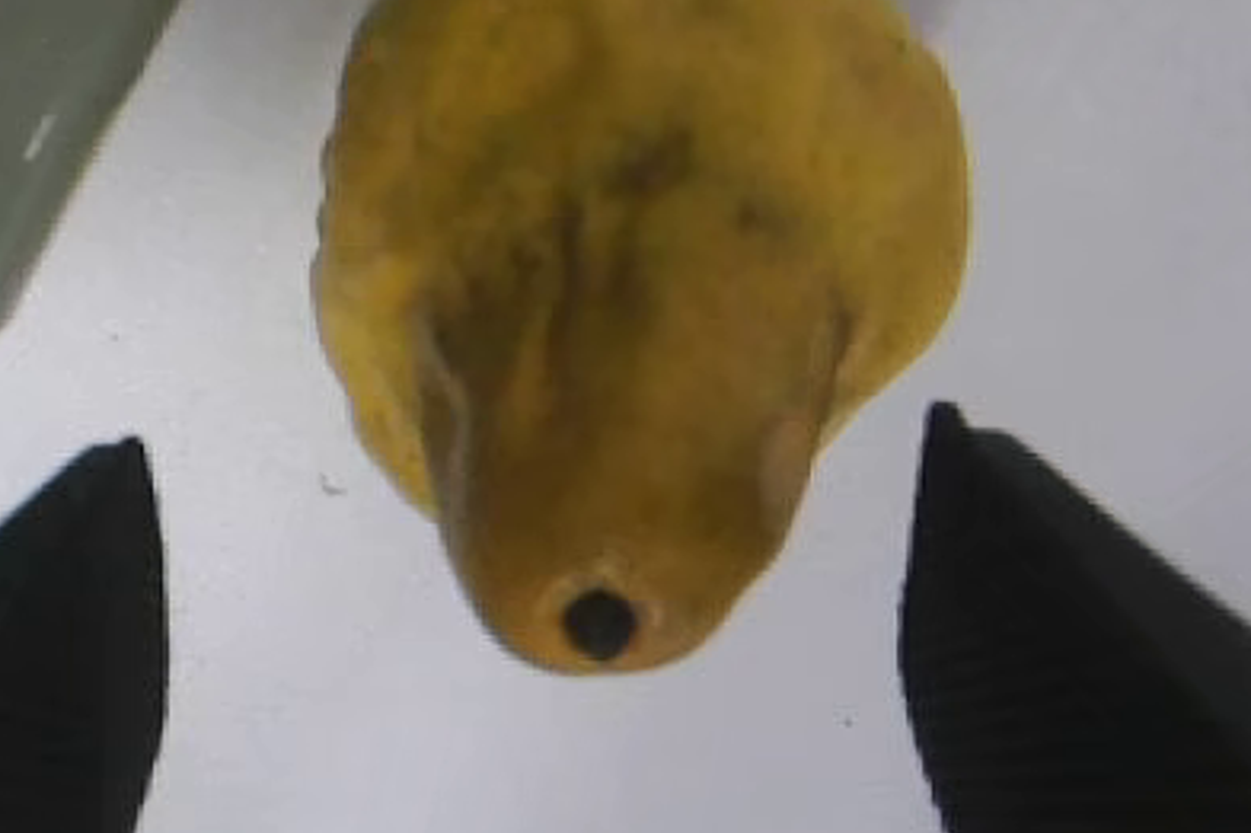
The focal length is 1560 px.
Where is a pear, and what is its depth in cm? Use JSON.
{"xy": [633, 234], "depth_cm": 13.3}
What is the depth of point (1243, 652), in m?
0.09
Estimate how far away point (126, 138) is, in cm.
18.9
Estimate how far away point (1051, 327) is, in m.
0.22
